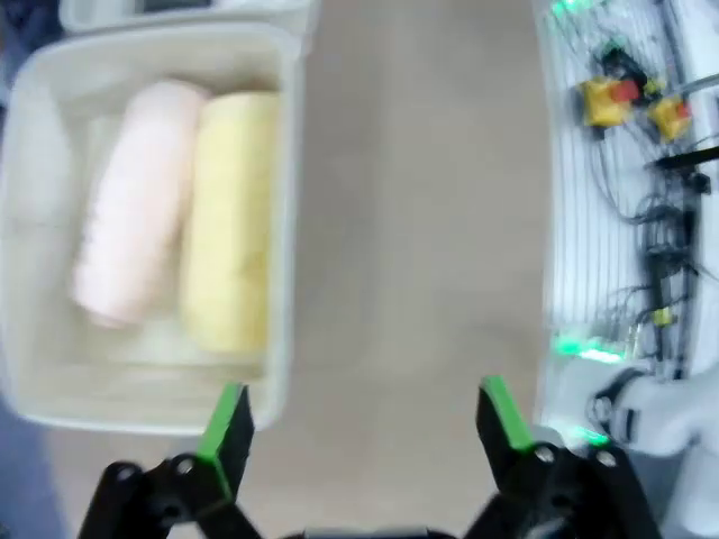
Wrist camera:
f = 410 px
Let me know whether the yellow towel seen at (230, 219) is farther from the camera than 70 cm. no
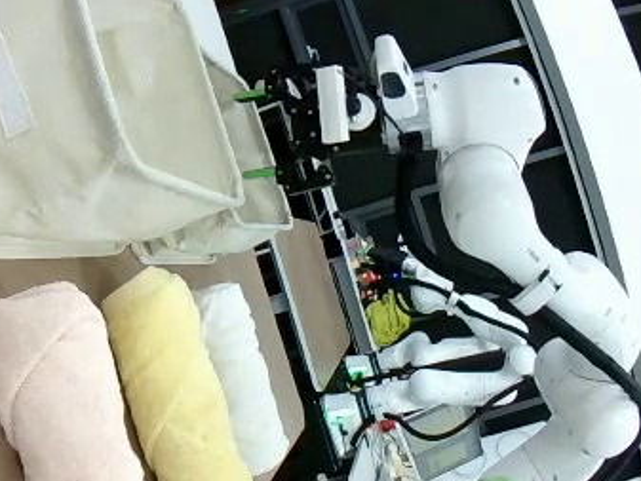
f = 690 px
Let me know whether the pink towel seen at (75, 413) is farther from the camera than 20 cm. yes
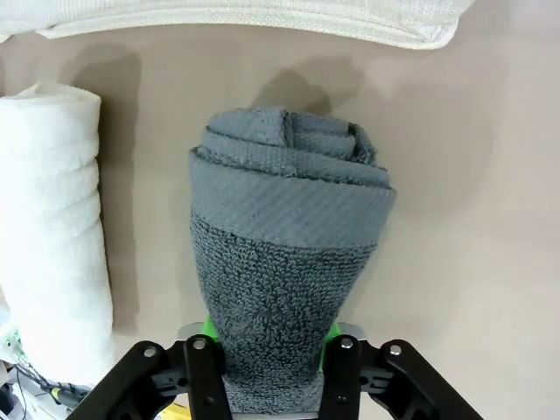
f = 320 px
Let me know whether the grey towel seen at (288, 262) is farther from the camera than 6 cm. yes
